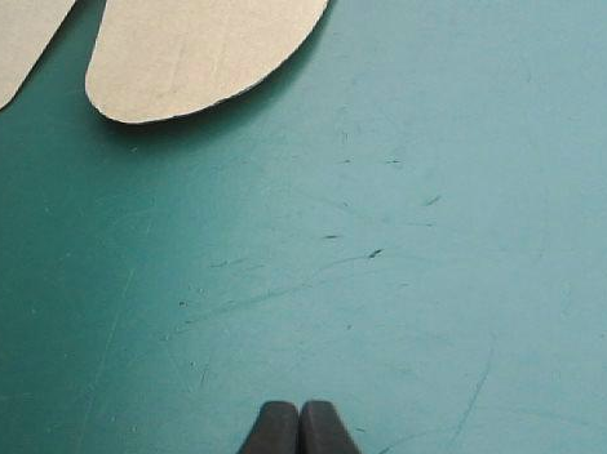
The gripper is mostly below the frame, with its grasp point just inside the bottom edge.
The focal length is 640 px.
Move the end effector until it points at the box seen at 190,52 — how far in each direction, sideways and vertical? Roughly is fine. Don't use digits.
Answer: Four centimetres left, then seven centimetres up
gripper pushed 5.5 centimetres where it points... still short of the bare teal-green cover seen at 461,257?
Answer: Yes
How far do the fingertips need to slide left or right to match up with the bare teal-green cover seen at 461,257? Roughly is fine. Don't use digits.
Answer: Seven centimetres right
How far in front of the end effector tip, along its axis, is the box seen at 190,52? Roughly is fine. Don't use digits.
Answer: Eighteen centimetres
